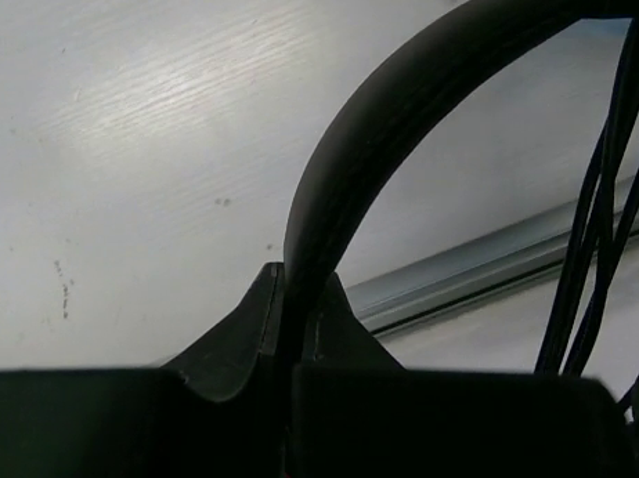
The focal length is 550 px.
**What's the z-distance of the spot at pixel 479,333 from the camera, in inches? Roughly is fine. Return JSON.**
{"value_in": 14}

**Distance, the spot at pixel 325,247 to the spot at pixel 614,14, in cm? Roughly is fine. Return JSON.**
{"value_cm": 7}

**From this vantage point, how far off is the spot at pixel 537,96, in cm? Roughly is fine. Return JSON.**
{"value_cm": 31}

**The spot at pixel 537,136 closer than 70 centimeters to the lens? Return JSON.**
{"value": true}

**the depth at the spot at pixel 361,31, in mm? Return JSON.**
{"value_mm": 303}

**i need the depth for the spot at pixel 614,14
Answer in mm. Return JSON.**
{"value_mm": 95}

